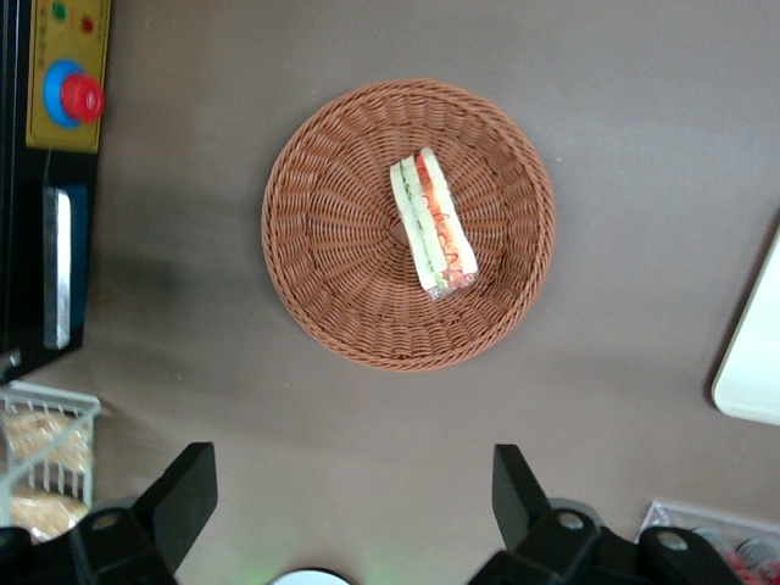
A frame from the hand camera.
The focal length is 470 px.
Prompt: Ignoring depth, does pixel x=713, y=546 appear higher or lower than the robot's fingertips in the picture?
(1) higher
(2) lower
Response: (2) lower

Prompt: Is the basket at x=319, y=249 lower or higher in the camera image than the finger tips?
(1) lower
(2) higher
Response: (2) higher

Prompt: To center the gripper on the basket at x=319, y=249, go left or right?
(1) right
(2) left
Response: (2) left

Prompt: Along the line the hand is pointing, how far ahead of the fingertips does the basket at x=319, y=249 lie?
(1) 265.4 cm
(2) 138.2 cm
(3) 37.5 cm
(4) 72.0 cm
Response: (3) 37.5 cm

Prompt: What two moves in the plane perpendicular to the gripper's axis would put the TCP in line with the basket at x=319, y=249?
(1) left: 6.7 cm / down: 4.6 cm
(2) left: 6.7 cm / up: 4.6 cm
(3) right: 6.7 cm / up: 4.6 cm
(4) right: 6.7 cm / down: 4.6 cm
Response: (2) left: 6.7 cm / up: 4.6 cm

